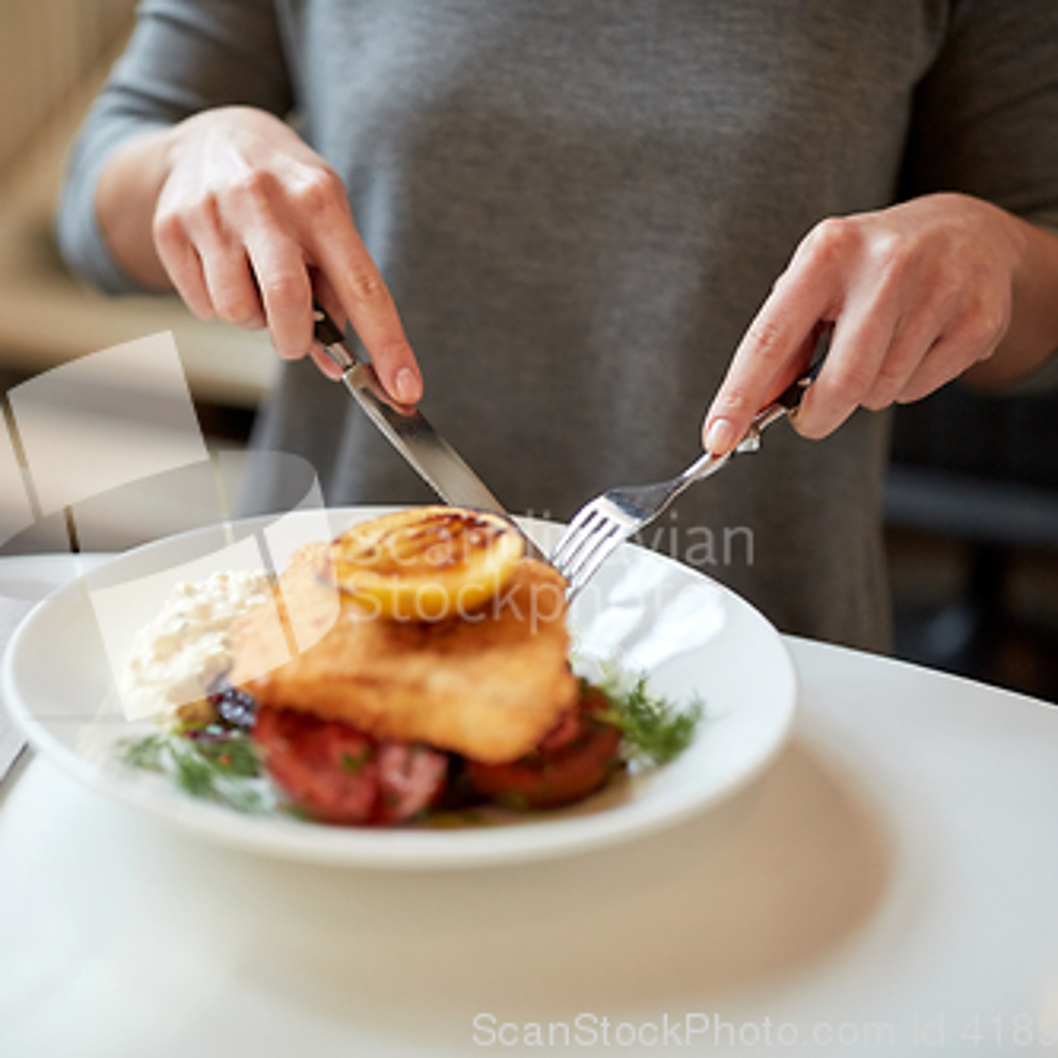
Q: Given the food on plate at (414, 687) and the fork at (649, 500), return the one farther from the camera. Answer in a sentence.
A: Measured from the camera, the farther of the food on plate at (414, 687) and the fork at (649, 500) is the fork.
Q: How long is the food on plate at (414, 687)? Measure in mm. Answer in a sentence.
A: In real life, the food on plate at (414, 687) is about 171 millimetres long.
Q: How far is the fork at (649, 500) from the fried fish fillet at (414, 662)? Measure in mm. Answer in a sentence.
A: A string stretched from the fork at (649, 500) to the fried fish fillet at (414, 662) would measure 175 millimetres.
